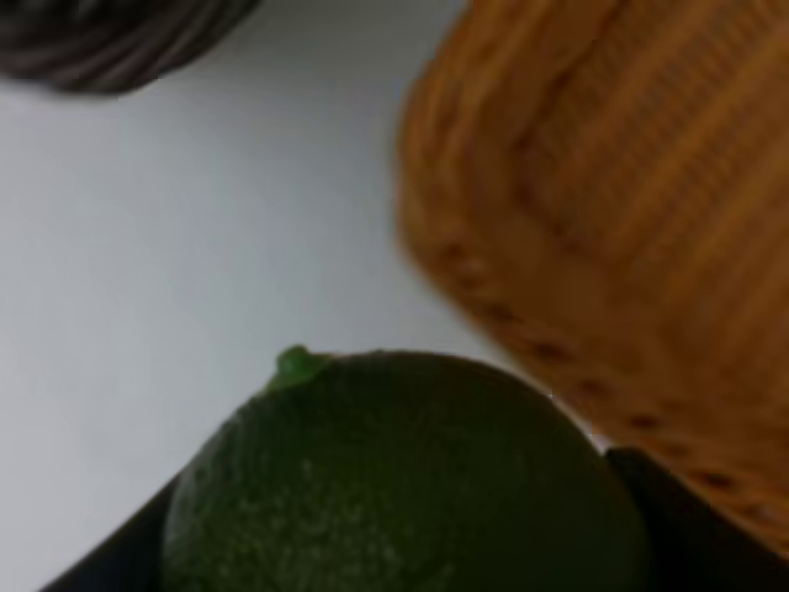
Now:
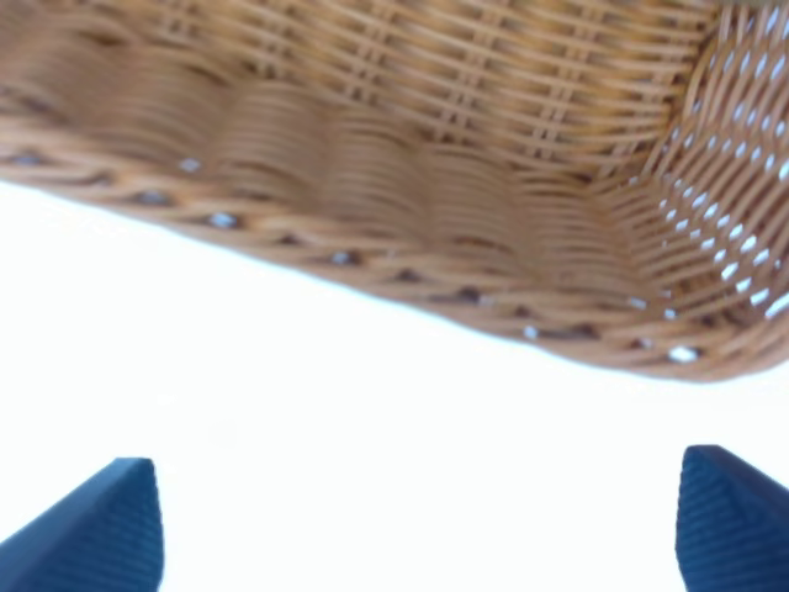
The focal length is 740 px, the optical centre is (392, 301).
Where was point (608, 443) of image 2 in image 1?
out of view
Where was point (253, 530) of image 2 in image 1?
out of view
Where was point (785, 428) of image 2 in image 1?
out of view
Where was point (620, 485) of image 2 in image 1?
out of view
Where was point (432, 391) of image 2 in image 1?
out of view
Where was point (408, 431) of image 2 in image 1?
out of view
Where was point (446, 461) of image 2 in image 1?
out of view
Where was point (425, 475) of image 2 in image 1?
out of view
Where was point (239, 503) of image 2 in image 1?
out of view
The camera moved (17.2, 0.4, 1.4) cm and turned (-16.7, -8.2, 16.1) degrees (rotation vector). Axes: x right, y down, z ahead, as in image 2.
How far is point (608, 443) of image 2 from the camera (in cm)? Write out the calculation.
In image 1: out of view, so can't triangulate
Depth ~ 25.4 cm
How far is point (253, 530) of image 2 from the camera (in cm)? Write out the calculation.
In image 1: out of view, so can't triangulate
Depth ~ 25.3 cm
